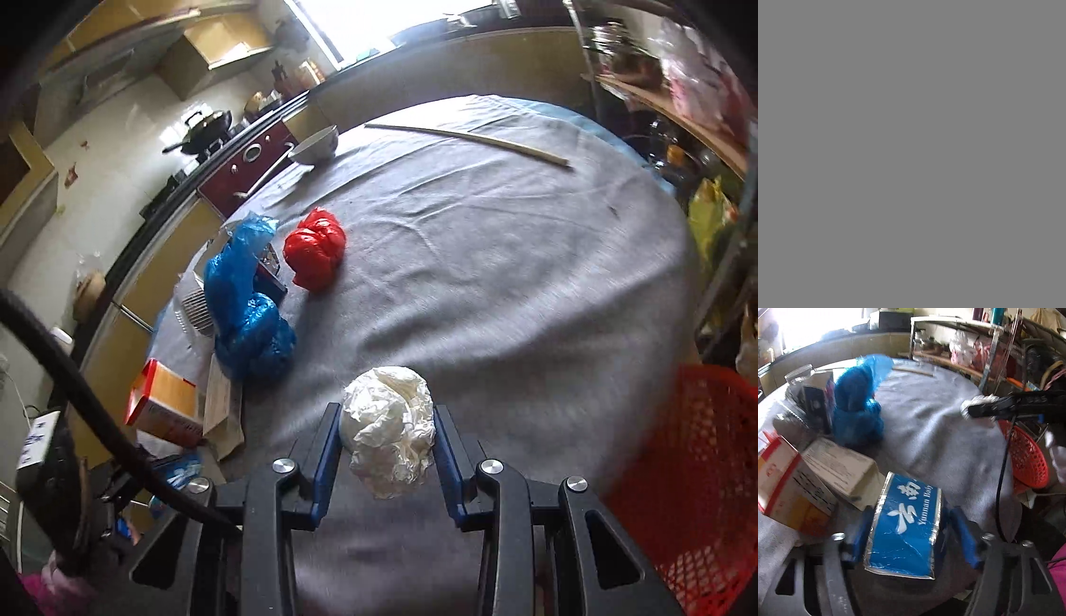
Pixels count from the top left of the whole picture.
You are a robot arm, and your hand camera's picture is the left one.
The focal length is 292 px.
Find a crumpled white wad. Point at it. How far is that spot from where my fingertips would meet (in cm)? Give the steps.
Where the fingertips would meet: at (385, 414), depth: about 12.9 cm
Crumpled white wad: at (389, 427), depth: about 9.7 cm
Forward = object depth - fingertip depth = 9.7 - 12.9 = -3.2 cm
Right of the fingertips: about 0.1 cm
Down from the fingertips: about -0.5 cm
Total distance = sqrt(forward^2 + right^2 + down^2) = sqrt((-3.2)^2 + 0.1^2 + (-0.5)^2) = 3.2 cm
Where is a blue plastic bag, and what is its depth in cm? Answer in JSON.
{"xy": [246, 327], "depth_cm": 19.8}
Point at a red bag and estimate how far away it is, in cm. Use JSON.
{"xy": [314, 254], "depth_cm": 23.6}
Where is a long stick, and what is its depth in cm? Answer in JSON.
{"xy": [511, 147], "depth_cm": 26.1}
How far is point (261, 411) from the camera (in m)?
0.217
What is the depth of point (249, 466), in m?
0.192
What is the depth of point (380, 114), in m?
1.198
